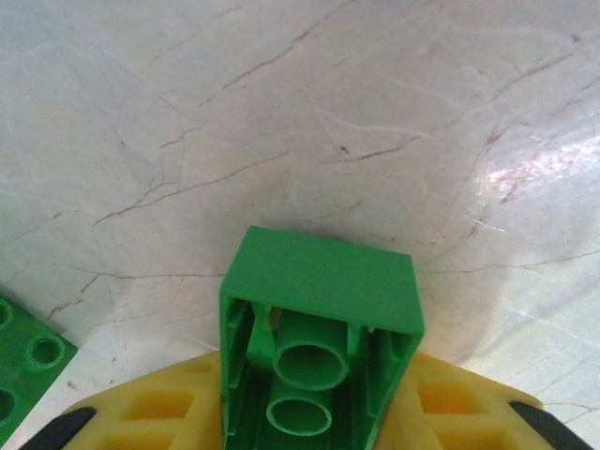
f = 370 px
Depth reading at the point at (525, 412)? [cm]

approx. 6 cm

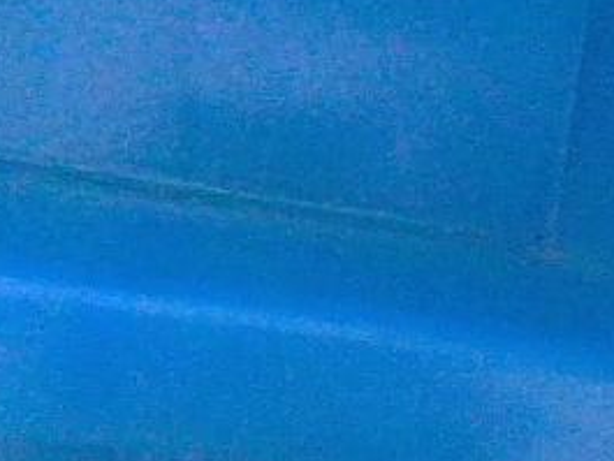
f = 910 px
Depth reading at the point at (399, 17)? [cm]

approx. 10 cm

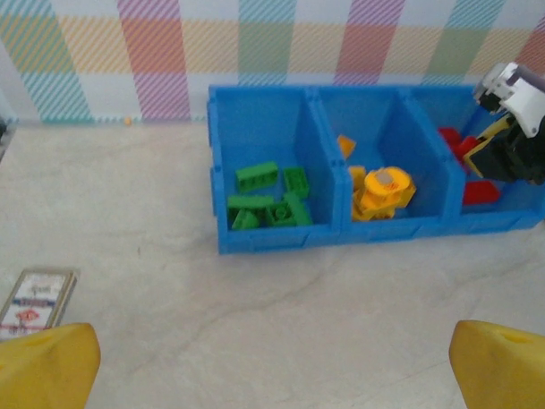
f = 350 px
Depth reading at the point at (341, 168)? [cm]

approx. 43 cm

